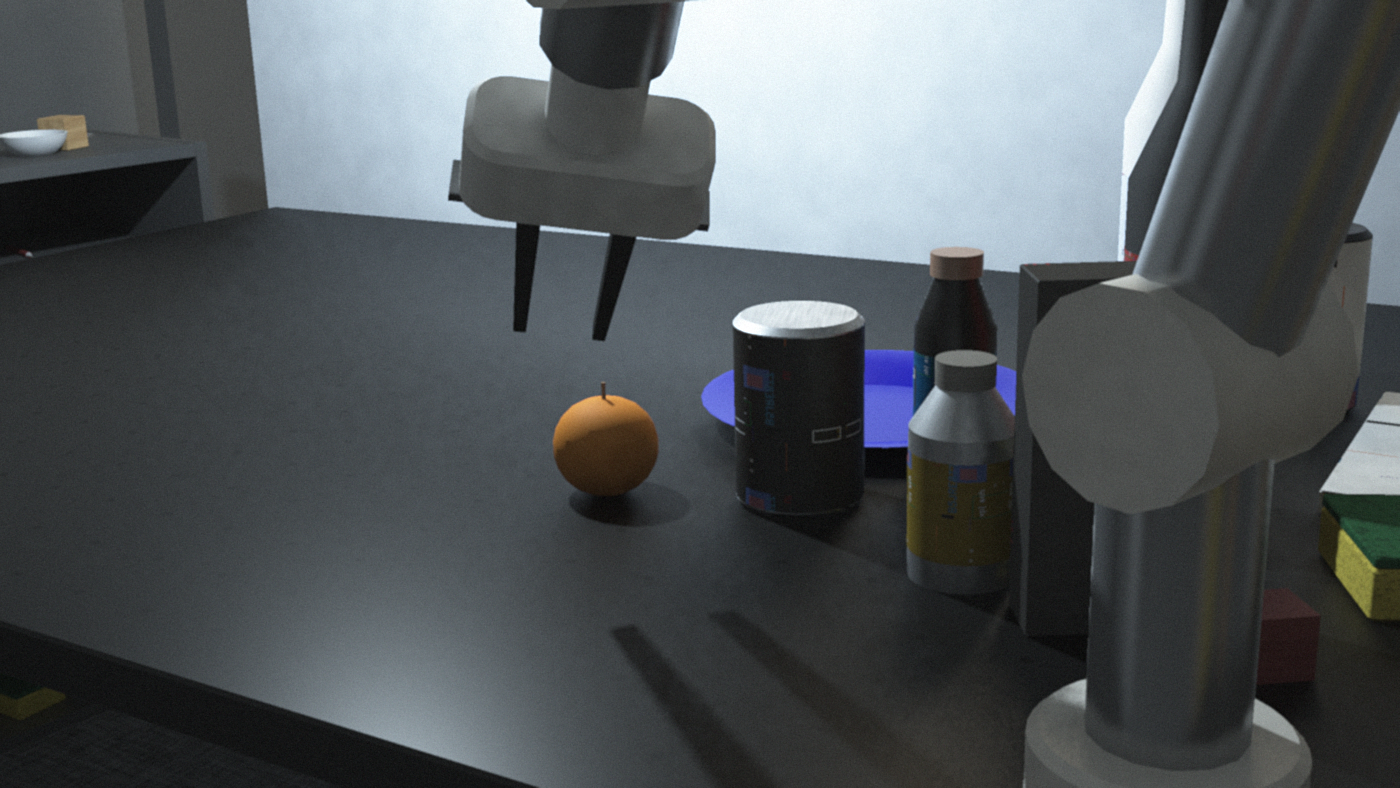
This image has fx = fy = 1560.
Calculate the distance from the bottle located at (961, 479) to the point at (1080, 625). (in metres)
The estimated distance from the point at (1080, 625) to the bottle located at (961, 479) is 0.088 meters.
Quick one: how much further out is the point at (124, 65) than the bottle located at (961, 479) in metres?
The extra depth of the point at (124, 65) over the bottle located at (961, 479) is 3.381 meters.
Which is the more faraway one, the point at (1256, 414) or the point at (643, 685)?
Comparing the point at (1256, 414) with the point at (643, 685), the object at greater depth is the point at (643, 685).
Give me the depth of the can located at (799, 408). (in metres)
The can located at (799, 408) has a depth from the camera of 0.849 meters.
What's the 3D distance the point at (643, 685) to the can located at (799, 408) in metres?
Straight-line distance, the point at (643, 685) to the can located at (799, 408): 0.220 meters.
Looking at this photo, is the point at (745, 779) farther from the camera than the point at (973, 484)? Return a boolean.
False
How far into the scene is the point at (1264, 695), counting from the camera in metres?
The photo places the point at (1264, 695) at a depth of 0.659 meters.
